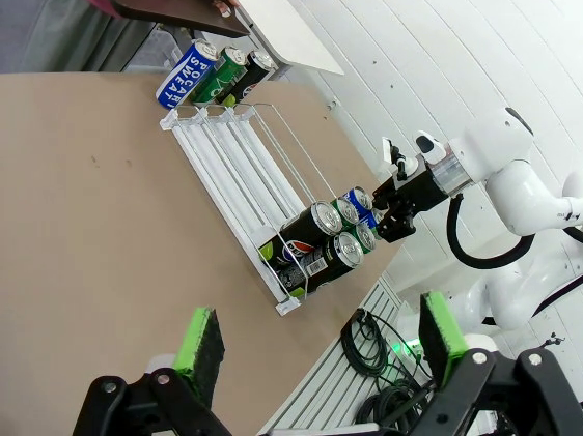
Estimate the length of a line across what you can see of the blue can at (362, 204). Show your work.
Real size ≈ 5.2 cm
Endpoints: (350, 191), (370, 212)
Size in the image = √((370 − 350)² + (212 − 191)²) = 29 px
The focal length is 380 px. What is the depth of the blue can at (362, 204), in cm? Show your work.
Distance = focal length × real size ÷ size in the image = 380 × 5.2 ÷ 29 = 68.1 cm
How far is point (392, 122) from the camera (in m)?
2.126
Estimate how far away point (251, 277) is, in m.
0.566
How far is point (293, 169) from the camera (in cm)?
83.3
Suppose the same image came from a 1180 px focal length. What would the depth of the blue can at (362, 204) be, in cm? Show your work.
Distance = focal length × real size ÷ size in the image = 1180 × 5.2 ÷ 29 = 211.6 cm
